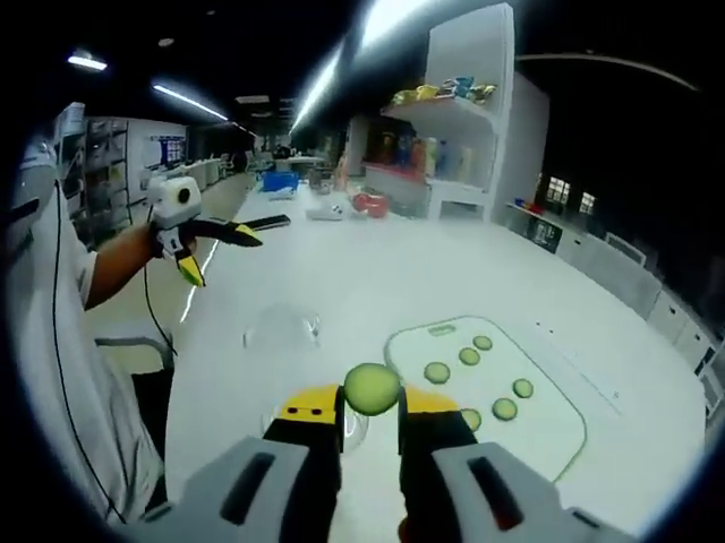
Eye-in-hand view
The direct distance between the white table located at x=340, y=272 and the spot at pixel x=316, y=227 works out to 27.2 centimeters.
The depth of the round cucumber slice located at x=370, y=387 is 11.3 centimeters.
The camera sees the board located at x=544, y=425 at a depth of 18.4 centimeters.
